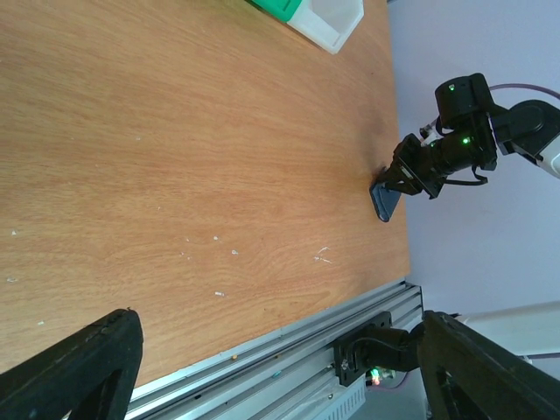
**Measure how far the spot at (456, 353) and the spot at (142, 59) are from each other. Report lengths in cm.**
Approx. 31.3 cm.

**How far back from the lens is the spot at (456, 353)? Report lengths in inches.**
Approx. 2.9 in.

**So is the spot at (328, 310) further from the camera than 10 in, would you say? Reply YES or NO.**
YES.

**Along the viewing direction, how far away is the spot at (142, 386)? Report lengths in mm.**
Approx. 271 mm.

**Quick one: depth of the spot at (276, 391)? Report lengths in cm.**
Approx. 38.9 cm.

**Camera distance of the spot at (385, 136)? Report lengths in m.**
Approx. 0.722 m.

